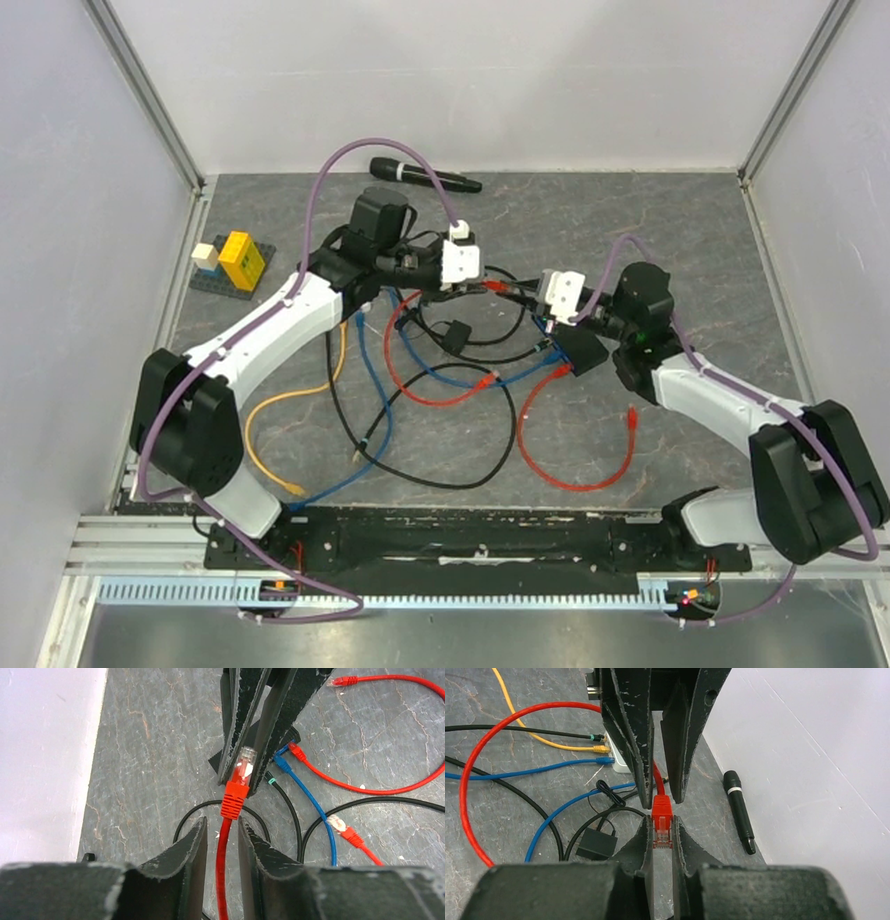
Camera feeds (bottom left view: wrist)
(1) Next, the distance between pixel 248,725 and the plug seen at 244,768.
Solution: 2.3 centimetres
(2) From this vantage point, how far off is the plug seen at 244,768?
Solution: 13.0 centimetres
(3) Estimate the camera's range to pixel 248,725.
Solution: 12.1 centimetres
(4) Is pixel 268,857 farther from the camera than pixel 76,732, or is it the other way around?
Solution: Pixel 76,732
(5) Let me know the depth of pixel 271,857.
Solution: 8.3 centimetres
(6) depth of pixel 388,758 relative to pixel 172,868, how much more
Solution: 23.8 centimetres
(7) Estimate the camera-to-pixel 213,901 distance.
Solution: 35.1 centimetres
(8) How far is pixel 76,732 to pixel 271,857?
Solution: 62.1 centimetres
